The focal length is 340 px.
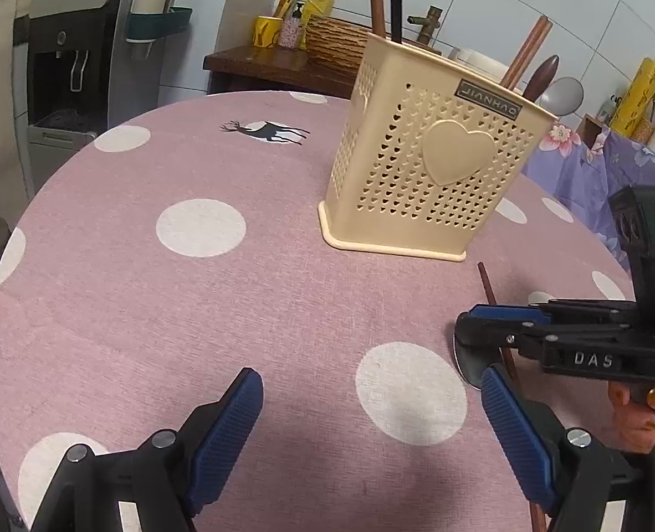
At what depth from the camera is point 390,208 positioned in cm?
24.6

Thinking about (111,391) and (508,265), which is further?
(508,265)

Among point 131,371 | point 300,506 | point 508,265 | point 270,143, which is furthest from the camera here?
point 270,143

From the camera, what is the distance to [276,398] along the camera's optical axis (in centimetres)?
16.6

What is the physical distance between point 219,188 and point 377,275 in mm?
159

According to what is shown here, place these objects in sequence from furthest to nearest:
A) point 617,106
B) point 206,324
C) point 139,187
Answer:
point 617,106, point 139,187, point 206,324

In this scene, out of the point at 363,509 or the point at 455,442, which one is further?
the point at 455,442

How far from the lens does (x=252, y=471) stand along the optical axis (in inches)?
5.29

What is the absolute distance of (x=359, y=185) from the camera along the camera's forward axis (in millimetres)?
229

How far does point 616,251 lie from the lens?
743 millimetres

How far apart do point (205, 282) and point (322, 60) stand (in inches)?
31.09

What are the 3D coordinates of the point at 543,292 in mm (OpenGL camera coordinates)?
(219, -26, -297)

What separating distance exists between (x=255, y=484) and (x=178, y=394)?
5.9 centimetres

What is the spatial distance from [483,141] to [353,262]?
13.1 cm

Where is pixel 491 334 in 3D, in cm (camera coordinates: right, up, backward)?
(9.8, -4.1, -18.6)

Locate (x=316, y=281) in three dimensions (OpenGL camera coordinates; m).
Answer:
(-0.008, -0.011, -0.234)

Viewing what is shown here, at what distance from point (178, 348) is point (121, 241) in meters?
0.10

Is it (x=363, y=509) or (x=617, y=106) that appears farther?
(x=617, y=106)

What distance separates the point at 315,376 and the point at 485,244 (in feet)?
0.80

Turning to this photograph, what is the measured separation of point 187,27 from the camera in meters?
0.70

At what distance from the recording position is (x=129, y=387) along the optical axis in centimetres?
14.6

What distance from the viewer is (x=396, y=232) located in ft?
0.87

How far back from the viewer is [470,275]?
28.3cm
